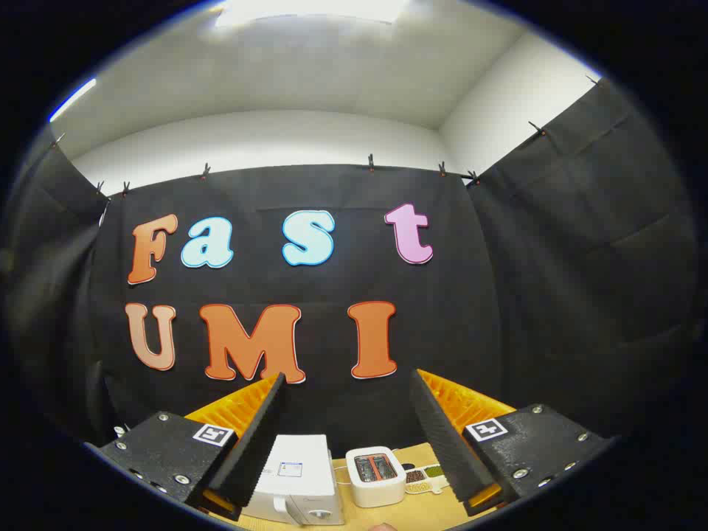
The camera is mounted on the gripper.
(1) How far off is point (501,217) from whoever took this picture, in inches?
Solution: Around 37 in
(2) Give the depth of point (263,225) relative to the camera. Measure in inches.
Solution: Around 33 in
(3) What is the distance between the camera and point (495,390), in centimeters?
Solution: Around 71 cm
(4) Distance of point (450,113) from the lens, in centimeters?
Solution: Around 196 cm
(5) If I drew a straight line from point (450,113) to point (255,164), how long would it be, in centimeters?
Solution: Around 209 cm
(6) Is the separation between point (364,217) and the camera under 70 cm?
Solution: No
